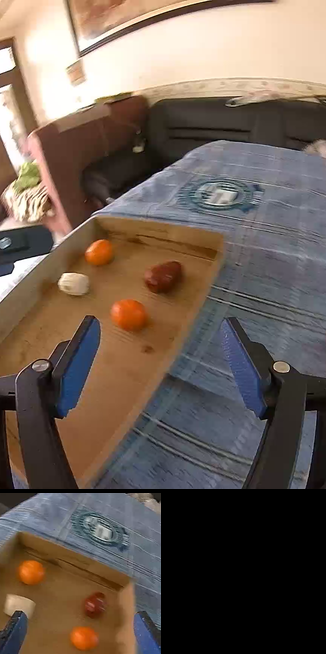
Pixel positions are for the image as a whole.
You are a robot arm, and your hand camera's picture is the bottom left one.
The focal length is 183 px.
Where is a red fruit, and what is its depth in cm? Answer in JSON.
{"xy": [95, 604], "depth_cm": 24.6}
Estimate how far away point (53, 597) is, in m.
0.255
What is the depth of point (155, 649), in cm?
7.6
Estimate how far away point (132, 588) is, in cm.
28.5
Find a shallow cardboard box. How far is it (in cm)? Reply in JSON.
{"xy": [126, 632], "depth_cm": 24.0}
